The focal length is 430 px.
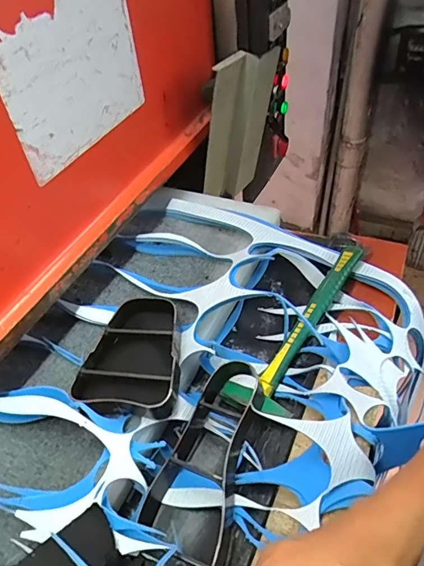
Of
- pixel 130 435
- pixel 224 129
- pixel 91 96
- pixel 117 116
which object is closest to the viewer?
pixel 130 435

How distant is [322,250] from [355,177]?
145.6cm

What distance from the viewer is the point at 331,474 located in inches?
16.04

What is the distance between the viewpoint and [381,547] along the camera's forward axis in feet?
0.82

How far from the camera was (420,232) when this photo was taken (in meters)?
2.02

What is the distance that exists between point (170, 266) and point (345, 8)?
1165mm

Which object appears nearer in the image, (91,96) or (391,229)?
(91,96)

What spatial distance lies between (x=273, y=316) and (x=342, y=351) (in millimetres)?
137

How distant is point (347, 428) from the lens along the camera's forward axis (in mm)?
436

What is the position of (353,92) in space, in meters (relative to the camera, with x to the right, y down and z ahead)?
(0.504, -0.678, 1.551)

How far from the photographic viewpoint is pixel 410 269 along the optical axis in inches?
82.79

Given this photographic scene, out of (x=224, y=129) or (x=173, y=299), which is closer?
(x=173, y=299)

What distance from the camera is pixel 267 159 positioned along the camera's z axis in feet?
3.44

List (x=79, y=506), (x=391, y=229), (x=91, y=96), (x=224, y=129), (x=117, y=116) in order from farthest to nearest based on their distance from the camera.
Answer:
(x=391, y=229), (x=224, y=129), (x=117, y=116), (x=91, y=96), (x=79, y=506)

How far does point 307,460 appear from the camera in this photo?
432 millimetres

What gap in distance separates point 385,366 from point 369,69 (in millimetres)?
1252

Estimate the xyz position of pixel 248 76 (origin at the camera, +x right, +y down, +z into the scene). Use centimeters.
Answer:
(6.2, -34.8, 73.0)

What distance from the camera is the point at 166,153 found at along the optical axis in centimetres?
72.3

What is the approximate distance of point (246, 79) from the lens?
2.400ft

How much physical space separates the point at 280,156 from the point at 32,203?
2.335 feet

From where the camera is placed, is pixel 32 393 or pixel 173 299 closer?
pixel 32 393

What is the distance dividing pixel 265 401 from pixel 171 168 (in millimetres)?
428

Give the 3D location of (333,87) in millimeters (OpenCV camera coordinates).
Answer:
(433, -693, 1539)
